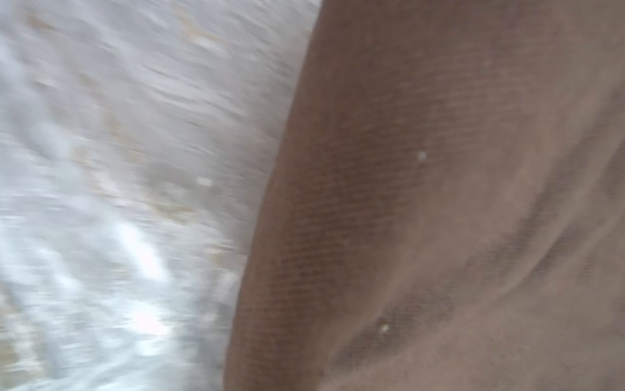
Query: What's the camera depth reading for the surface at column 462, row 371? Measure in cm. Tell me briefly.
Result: Close to 13.0 centimetres.
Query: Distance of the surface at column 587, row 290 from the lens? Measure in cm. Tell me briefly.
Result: 13.5 centimetres from the camera.
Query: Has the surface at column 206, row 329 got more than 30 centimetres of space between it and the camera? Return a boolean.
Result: False
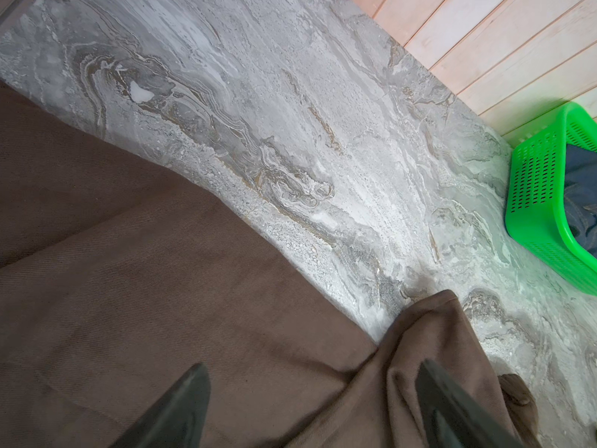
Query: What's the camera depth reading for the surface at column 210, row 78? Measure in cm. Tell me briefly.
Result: Close to 29.0 centimetres.
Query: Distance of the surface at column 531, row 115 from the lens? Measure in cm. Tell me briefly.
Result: 46.6 centimetres from the camera.
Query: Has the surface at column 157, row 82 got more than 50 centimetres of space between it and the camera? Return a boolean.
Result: False
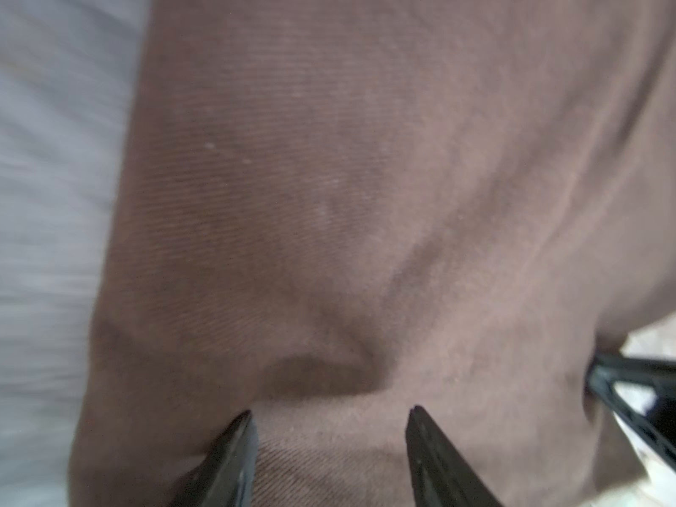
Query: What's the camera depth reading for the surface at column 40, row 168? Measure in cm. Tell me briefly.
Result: Close to 6.4 centimetres.
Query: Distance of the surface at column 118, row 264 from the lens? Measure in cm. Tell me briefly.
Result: 7.4 centimetres from the camera.
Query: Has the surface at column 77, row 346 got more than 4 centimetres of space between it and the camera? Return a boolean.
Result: True
